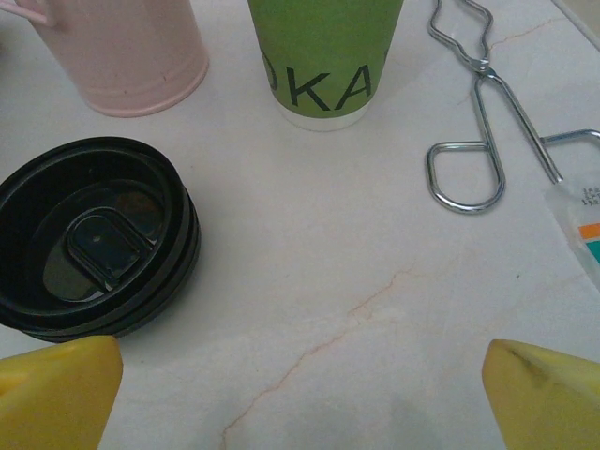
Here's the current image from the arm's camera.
Q: Between pixel (129,425) and pixel (491,193), how far is it (inches)?
A: Approx. 8.1 inches.
Q: is the camera less than 20 inches away from pixel (303,91)
Answer yes or no.
A: Yes.
Q: Let me know the depth of pixel (430,234). Use inches.
A: Approx. 7.3 inches.
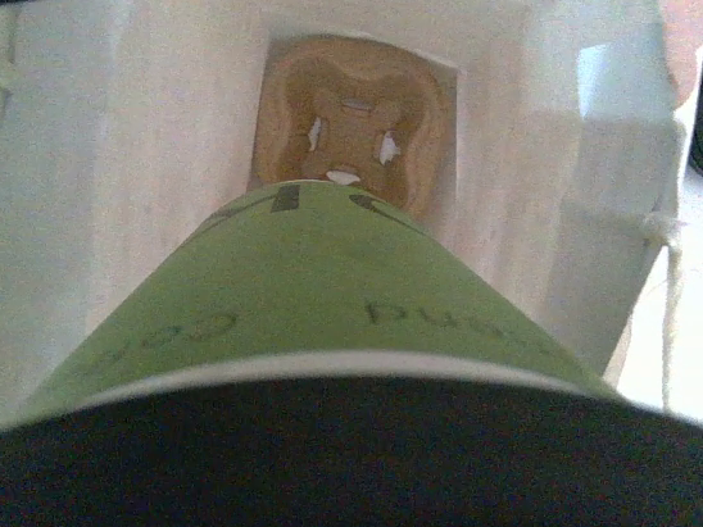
Q: Between pixel (686,308) and pixel (683,298), how far is it (inches)?
A: Approx. 0.3 inches.
Q: is the camera less than 7.6 inches away from pixel (631,385)
Answer yes or no.
A: No.
Q: Let me know the depth of pixel (699,291). Use inches.
A: Approx. 14.2 inches.
